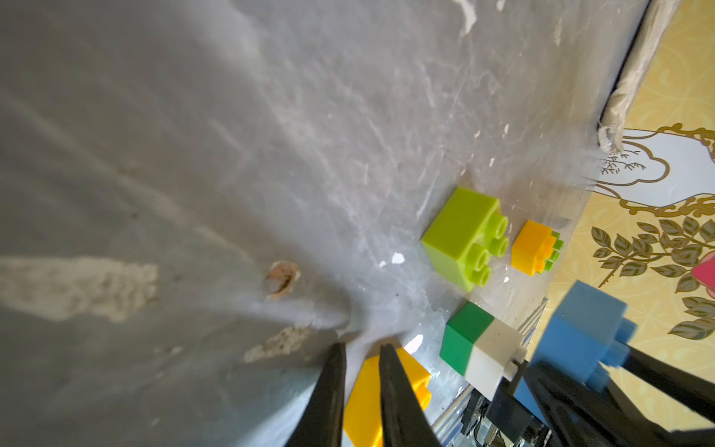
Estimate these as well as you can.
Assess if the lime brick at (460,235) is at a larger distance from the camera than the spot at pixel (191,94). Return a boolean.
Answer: True
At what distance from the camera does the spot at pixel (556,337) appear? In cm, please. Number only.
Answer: 11.7
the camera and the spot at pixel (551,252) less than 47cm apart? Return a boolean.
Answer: True
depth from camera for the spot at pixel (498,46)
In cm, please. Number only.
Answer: 10.0
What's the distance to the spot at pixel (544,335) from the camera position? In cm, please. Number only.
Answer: 12.1
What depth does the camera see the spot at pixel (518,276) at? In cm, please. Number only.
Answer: 27.9
